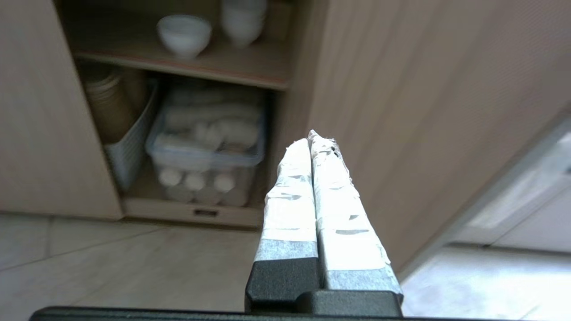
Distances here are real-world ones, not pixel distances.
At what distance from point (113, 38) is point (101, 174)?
33.5 cm

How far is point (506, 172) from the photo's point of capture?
0.475 ft

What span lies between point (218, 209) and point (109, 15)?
0.61 m

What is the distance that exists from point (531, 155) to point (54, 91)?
720 millimetres

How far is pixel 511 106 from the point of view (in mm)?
142

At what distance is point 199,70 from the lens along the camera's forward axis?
2.217ft

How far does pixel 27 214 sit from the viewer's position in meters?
0.86

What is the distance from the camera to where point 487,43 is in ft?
0.51

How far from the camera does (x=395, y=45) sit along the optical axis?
9.57 inches

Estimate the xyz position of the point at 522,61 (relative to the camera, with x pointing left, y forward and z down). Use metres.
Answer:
(-0.114, 0.137, -0.048)

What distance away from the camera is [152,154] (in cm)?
75.0

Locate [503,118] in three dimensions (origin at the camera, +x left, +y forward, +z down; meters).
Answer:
(-0.111, 0.145, -0.022)

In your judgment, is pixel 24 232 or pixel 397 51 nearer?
pixel 397 51

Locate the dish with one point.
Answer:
(184, 35)

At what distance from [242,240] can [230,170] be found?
0.27 metres

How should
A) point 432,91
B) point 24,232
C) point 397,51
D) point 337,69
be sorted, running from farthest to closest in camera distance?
point 24,232, point 337,69, point 397,51, point 432,91

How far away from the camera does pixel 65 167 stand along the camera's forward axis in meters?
0.70
